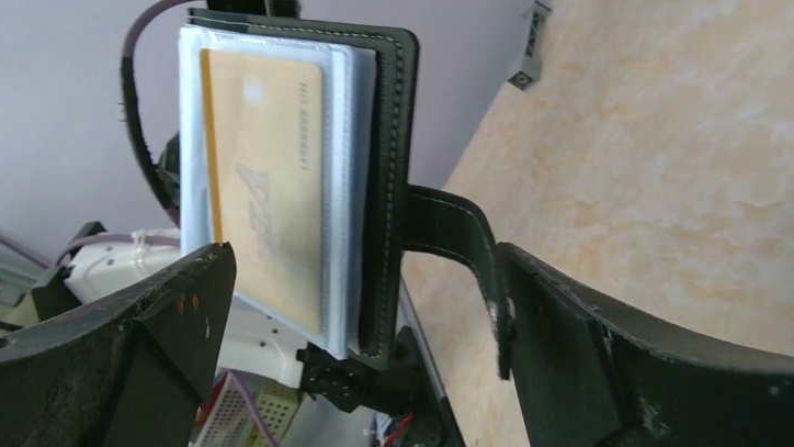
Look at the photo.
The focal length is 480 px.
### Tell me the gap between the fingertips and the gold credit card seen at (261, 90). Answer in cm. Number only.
5.8

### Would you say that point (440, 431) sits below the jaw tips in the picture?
yes

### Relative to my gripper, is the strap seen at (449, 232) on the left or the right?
right

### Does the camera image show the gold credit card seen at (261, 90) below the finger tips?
no

